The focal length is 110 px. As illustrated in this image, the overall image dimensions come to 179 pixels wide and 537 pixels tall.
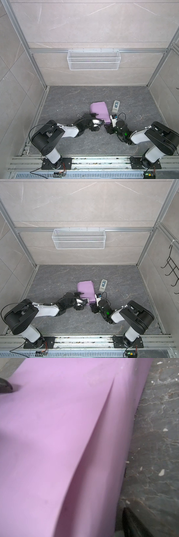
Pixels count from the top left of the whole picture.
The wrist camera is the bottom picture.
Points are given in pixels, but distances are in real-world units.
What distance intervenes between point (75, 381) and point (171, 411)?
0.11 meters

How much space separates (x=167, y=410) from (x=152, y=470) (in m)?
0.07

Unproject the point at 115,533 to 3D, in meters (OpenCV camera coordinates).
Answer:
(0.022, 0.070, 0.093)

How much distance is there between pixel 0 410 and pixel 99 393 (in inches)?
3.26

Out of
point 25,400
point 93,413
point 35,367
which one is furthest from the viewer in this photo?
point 35,367

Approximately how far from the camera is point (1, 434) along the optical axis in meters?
0.07

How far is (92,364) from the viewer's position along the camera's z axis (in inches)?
3.06

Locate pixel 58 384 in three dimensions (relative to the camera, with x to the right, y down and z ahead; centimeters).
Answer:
(-2.2, -4.1, 7.8)

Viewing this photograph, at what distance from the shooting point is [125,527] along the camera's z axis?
86 millimetres

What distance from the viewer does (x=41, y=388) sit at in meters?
0.08

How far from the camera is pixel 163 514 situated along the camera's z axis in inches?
3.46

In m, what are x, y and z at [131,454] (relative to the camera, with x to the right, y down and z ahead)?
(0.046, 0.007, 0.119)

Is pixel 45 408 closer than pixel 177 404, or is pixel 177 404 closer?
pixel 45 408

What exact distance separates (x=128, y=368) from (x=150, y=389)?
10.5 centimetres

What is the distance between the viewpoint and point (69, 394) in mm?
68

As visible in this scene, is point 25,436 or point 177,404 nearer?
point 25,436

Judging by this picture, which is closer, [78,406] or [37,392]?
[78,406]

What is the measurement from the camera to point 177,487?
92 millimetres

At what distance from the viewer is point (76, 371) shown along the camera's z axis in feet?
0.26

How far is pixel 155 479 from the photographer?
0.10 meters

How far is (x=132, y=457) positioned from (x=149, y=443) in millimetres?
23

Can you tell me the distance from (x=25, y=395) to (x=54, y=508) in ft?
0.28

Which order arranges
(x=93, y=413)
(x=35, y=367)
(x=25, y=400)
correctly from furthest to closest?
(x=35, y=367)
(x=25, y=400)
(x=93, y=413)
